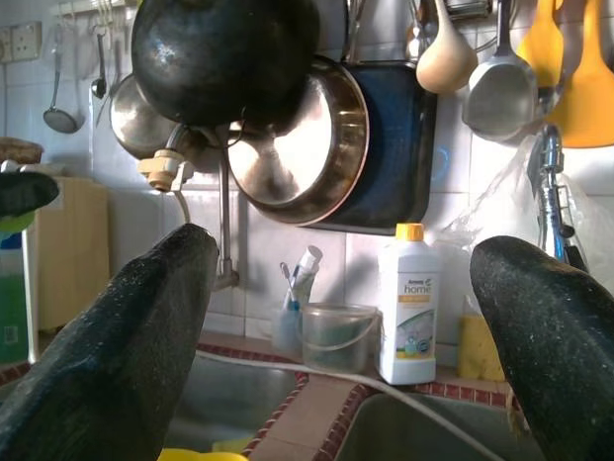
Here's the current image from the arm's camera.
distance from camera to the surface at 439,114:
608 millimetres
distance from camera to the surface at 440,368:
612 millimetres
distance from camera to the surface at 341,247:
679 millimetres
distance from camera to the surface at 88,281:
770 millimetres
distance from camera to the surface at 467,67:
529 millimetres
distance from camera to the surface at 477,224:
601 millimetres
